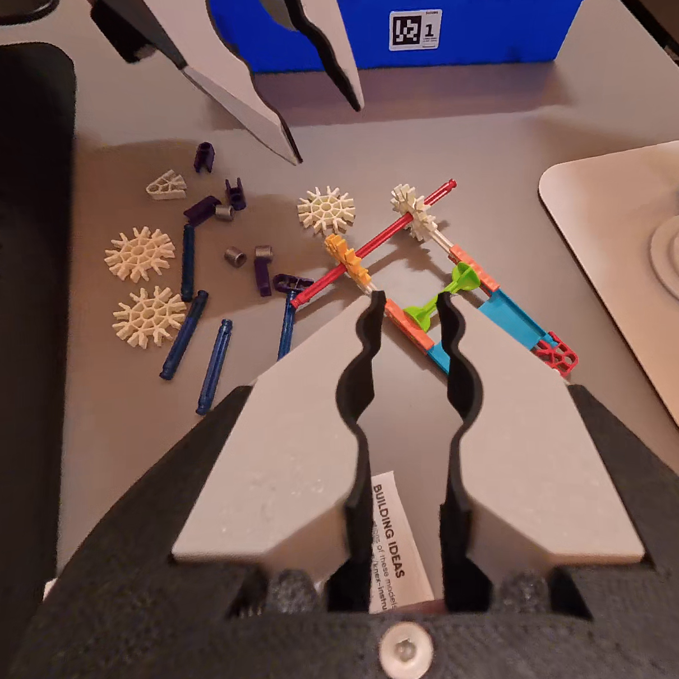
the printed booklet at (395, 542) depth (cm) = 19.5
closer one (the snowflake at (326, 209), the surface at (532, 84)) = snowflake at (326, 209)
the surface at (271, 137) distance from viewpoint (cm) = 23.6
